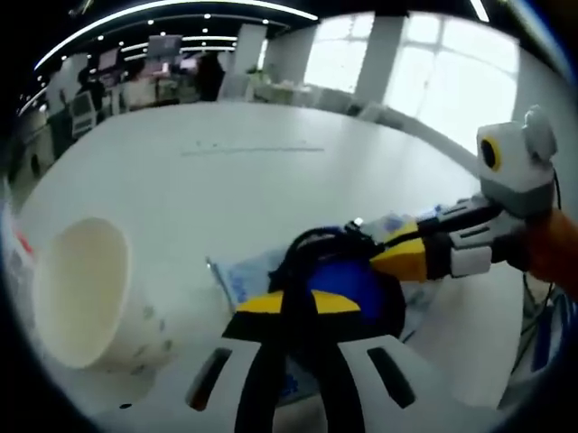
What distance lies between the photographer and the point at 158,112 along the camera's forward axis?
52.9 cm

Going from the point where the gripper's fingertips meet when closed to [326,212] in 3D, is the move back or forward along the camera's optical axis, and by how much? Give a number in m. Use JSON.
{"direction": "forward", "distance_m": 0.106}

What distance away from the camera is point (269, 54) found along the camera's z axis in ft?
13.235

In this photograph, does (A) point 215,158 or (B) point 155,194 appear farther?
(A) point 215,158

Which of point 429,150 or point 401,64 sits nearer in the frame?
point 429,150

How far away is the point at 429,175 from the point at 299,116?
525mm

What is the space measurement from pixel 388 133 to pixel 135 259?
1.250 m

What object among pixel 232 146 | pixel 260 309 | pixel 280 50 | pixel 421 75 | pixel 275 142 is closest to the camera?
pixel 260 309

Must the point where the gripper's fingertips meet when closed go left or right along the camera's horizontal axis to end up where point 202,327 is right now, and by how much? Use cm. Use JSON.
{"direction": "left", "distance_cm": 6.1}

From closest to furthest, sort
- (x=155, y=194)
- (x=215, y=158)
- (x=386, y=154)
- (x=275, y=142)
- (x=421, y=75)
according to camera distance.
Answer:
(x=155, y=194) < (x=215, y=158) < (x=275, y=142) < (x=386, y=154) < (x=421, y=75)

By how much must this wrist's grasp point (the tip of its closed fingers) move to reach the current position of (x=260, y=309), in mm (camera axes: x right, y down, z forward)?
(-15, -3, -41)

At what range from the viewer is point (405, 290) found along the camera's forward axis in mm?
149

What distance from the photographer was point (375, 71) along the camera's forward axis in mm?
2171

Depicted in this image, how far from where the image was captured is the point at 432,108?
166.8 cm

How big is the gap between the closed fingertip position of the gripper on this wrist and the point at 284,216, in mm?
95

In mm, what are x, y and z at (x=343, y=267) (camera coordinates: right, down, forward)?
(37, 44, 144)

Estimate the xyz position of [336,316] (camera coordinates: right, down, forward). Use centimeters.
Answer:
(1.8, 4.8, 7.7)

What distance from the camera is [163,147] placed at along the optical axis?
0.290 metres

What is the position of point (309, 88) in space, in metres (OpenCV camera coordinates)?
(0.218, -2.129, 2.829)

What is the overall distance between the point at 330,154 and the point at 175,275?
364 mm

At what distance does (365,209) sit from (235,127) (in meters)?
0.374

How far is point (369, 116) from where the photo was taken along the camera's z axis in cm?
120.1

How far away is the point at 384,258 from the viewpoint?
0.433 feet

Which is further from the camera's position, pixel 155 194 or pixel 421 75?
pixel 421 75

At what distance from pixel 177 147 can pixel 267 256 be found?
0.968 ft

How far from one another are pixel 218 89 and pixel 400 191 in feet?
6.845

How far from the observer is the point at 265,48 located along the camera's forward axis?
394.1 centimetres
